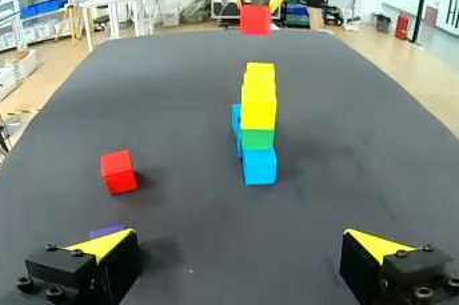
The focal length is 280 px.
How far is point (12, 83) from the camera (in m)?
2.175
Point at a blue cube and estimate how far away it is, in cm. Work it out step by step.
Position in the image: (260, 161)
Edge pixels: (243, 166), (276, 166)
Apparent size = 276 − 243 = 33 px
Real size ≈ 3.2 cm
Distance = focal length × real size ÷ apparent size = 280 × 3.2 ÷ 33 = 27.2 cm
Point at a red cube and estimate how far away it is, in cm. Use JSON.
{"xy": [118, 172], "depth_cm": 24.6}
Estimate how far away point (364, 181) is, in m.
0.288
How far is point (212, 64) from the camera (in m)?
0.541
